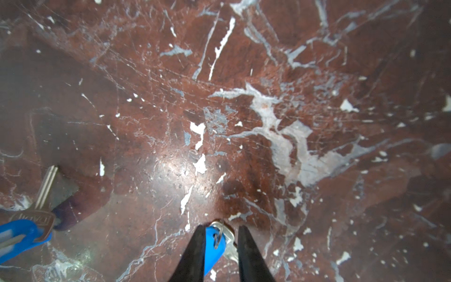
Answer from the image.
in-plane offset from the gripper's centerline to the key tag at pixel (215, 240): 0.4 cm to the left, then 1.8 cm down.
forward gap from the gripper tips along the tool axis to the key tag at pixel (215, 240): 0.8 cm.
